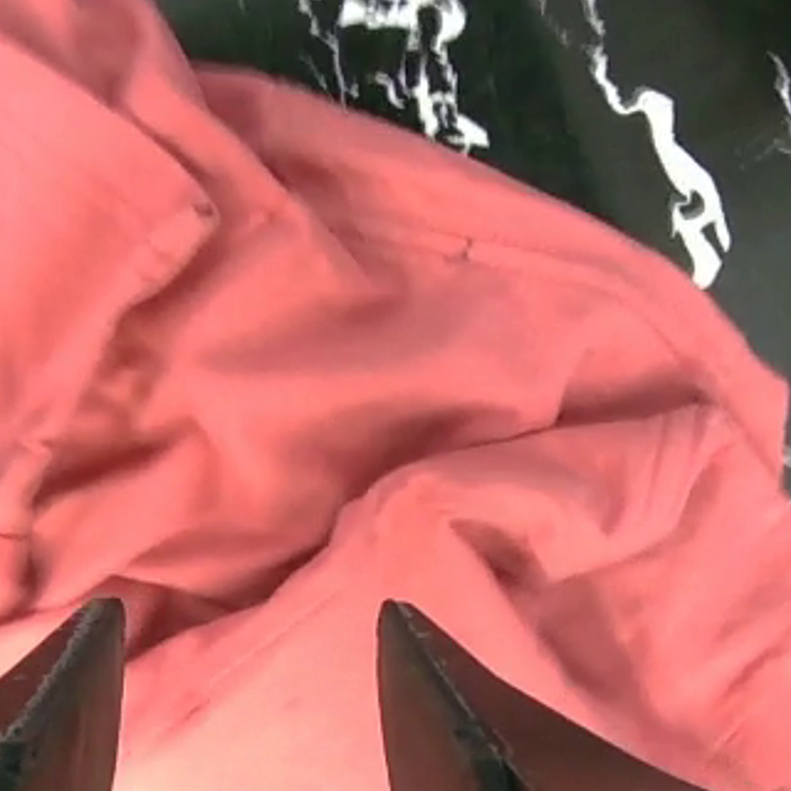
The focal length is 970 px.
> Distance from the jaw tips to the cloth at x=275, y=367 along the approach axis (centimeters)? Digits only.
10.1
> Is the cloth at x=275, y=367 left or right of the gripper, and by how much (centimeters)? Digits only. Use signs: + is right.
0.6
